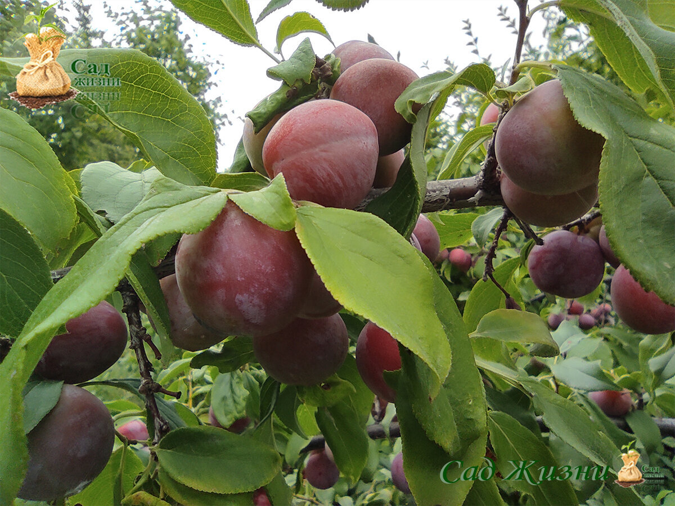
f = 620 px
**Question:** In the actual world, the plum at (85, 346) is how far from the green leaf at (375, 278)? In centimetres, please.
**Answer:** 15.2 cm

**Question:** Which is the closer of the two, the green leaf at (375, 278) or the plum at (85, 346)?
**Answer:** The green leaf

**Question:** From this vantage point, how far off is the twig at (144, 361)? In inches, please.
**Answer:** 10.1 in

